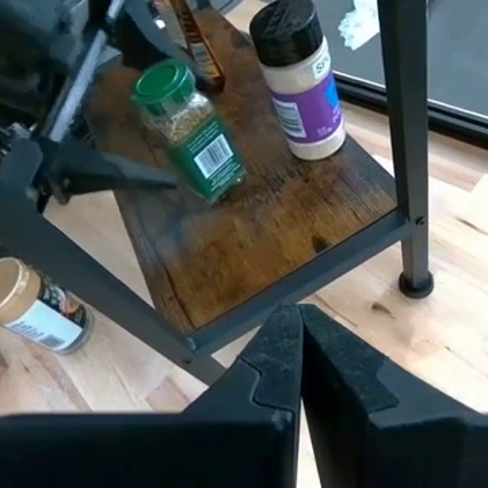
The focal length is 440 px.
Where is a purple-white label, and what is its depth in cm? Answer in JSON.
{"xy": [309, 111], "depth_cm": 31.8}
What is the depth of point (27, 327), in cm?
40.6
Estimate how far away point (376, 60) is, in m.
1.809
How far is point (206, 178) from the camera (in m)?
0.348
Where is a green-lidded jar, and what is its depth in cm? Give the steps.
Position in the image: (189, 129)
Endpoints: (150, 68), (226, 190)
Apparent span = √((226 − 150)² + (190 − 68)²) = 144 px
Physical span ≈ 10.9 cm
Depth = focal length × physical span ÷ apparent span = 440 × 10.9 ÷ 144 = 33.3 cm
